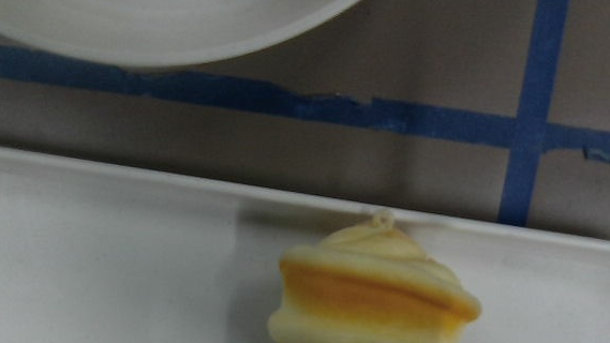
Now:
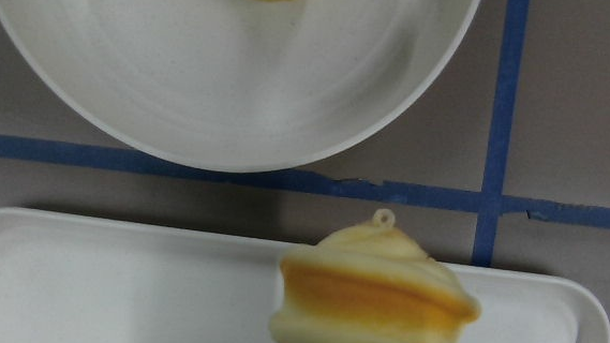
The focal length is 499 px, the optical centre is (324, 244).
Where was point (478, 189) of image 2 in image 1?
[512, 113]
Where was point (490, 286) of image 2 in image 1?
[523, 256]
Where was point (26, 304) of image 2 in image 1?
out of view
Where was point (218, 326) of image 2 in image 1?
[139, 299]
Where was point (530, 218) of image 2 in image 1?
[587, 157]
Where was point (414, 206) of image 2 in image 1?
[417, 136]
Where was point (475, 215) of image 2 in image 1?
[506, 152]
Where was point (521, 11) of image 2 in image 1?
out of view
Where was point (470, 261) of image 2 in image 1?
[496, 216]
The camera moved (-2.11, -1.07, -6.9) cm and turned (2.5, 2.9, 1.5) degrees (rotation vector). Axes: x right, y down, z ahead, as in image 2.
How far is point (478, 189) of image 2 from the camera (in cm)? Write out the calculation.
Same point in image 1: (512, 113)
Lens distortion: small
Corrected for the turn = (512, 113) rotated by (-2.5, -2.9, -1.5) degrees = (479, 134)
Parallax in y = 134 - 189 = -55 px
Pixels from centre = 134 - 244 = -110 px
Depth = (focal length · move down - pixels from centre · move ahead) / parallax = (499 · (-1.07) - (-110) · (-6.9)) / (-55) = (-533.93 - 759) / (-55) = -1292.93 / (-55) = 23.5 cm
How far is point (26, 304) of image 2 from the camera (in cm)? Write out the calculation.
Same point in image 1: out of view, so can't triangulate
Estimated depth ≈ 23.0 cm
